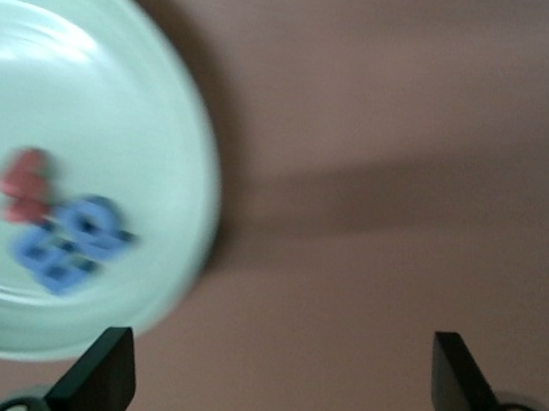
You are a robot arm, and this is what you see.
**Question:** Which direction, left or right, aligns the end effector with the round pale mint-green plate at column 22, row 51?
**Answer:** Should be left.

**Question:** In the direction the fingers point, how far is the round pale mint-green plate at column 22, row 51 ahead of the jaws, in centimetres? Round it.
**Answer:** The round pale mint-green plate at column 22, row 51 is 7 centimetres ahead.

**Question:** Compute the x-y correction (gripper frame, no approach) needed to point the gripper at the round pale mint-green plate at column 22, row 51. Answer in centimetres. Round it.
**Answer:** Aligning the claw with the round pale mint-green plate at column 22, row 51 in the gripper's frame takes 12 centimetres left and 11 centimetres up.

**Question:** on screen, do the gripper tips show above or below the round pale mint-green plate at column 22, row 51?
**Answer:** In the image, the gripper tips are below the round pale mint-green plate at column 22, row 51.

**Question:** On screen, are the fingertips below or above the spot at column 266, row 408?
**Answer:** The fingertips appear above the spot at column 266, row 408 in the image.

